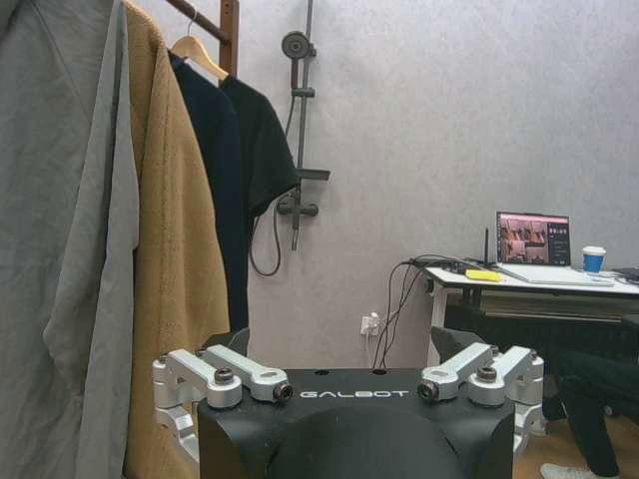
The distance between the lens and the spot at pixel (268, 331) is 1.95 meters.
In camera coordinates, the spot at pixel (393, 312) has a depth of 1.92 meters.
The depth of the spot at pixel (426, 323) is 1.91 meters.
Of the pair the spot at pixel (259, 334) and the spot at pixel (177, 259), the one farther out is the spot at pixel (259, 334).
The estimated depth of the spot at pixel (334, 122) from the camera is 1.84 meters.
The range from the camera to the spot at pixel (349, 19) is 1.79 meters.
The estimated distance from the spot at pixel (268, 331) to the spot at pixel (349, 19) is 1.52 meters.
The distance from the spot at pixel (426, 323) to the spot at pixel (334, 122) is 1.06 meters.
